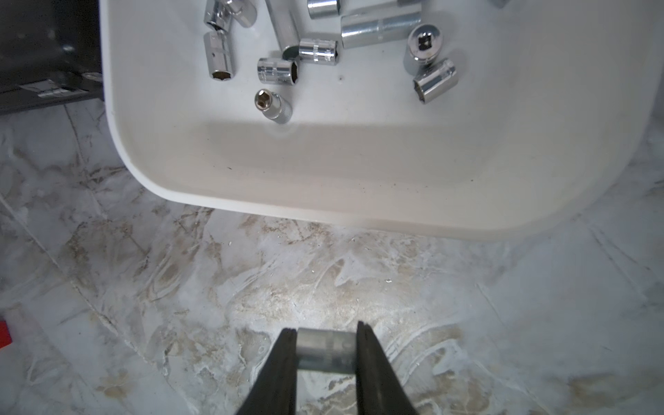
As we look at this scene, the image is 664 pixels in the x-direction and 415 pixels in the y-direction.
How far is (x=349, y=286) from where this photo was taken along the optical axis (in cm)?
18.1

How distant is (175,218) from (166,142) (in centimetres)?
8.1

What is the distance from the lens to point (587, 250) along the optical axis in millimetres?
144

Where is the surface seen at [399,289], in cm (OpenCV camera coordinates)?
(5.4, 5.8, 17.3)

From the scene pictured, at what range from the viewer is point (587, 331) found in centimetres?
14.9

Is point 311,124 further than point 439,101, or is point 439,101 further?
point 311,124

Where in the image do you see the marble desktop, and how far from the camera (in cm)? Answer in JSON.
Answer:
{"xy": [216, 287], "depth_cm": 21.0}

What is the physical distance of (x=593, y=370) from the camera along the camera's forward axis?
0.494 feet

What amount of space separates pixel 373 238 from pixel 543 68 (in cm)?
13.3

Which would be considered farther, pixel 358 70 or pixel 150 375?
pixel 150 375

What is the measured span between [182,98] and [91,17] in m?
0.061

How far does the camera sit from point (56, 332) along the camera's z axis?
10.49 inches

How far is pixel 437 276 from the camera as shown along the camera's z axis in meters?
0.166

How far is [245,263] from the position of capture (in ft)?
0.656

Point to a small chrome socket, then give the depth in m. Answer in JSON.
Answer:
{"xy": [325, 350], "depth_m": 0.082}

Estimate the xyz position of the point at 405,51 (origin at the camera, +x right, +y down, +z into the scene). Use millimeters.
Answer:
(48, -88, 142)

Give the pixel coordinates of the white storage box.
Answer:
[359, 194]

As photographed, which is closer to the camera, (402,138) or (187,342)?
(402,138)

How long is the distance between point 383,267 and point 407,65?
12.8 cm

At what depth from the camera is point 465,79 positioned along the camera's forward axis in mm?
146
